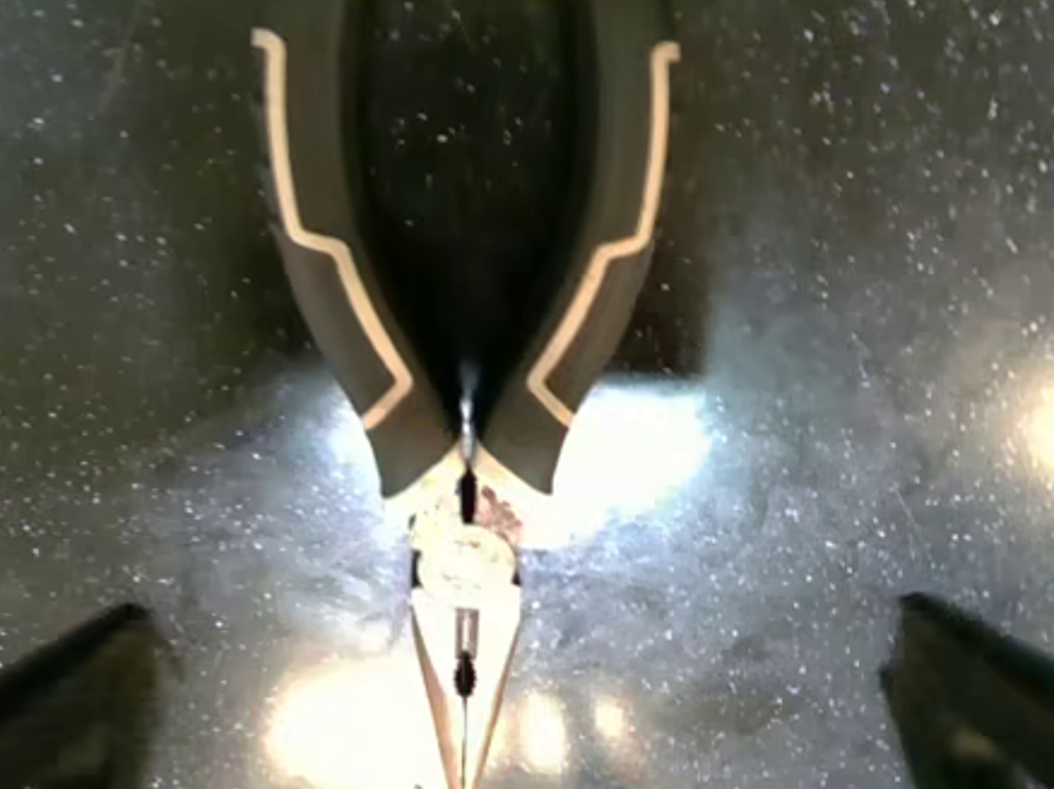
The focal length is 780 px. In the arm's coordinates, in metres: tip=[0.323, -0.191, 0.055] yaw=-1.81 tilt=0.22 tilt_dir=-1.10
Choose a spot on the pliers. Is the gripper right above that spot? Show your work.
Pliers: at (468, 467)
Spot straight below the gripper: (488, 537)
Offset right in the image ≈ -0.003 m
Offset up in the image ≈ 0.009 m
Image right, in the arm's axes = (cos(yaw), sin(yaw)) = (cos(-1.81), sin(-1.81)) = (-0.237, -0.972)
Image up, in the arm's axes = (-sin(yaw), cos(yaw)) = (0.972, -0.237)
Move = offset right · image right + offset up · image up = -0.003 · (-0.237, -0.972) + 0.009 · (0.972, -0.237) = (0.009, 0.001) m
Target = tip + move = (0.323, -0.191) + (0.009, 0.001) = (0.332, -0.190) m
Length of the move = √(0.009² + 0.001²) = 0.009 m
Lined up (within 0.02 m)? 0.009 < 0.02, so yes
